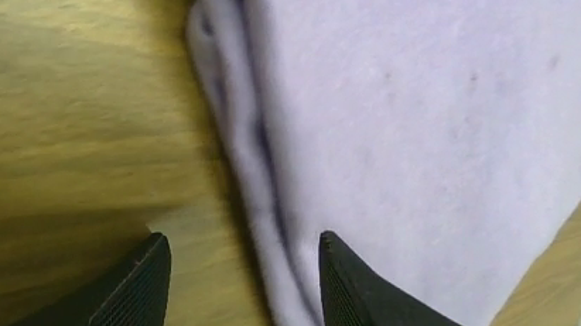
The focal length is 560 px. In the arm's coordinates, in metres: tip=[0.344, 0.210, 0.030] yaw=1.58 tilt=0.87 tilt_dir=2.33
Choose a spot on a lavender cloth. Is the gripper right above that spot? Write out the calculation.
Lavender cloth: pixel (410, 31)
Going straight down, the gripper lands at: (202, 226)
Error right in the image ≈ 0.069 m
Error up in the image ≈ 0.052 m
Image right, in the arm's axes = (cos(yaw), sin(yaw)) = (cos(1.58), sin(1.58)) = (-0.009, 1.000)
Image up, in the arm's axes = (-sin(yaw), cos(yaw)) = (-1.000, -0.009)
Move = error right × image right + error up × image up = 0.069 × (-0.009, 1.000) + 0.052 × (-1.000, -0.009) = (-0.053, 0.069) m
New position = tip + move = (0.344, 0.210) + (-0.053, 0.069) = (0.291, 0.279) m
Distance to move = √((-0.053)² + 0.069²) = 0.087 m
Lined up (within 0.02 m)? 0.087 ≥ 0.02, so no
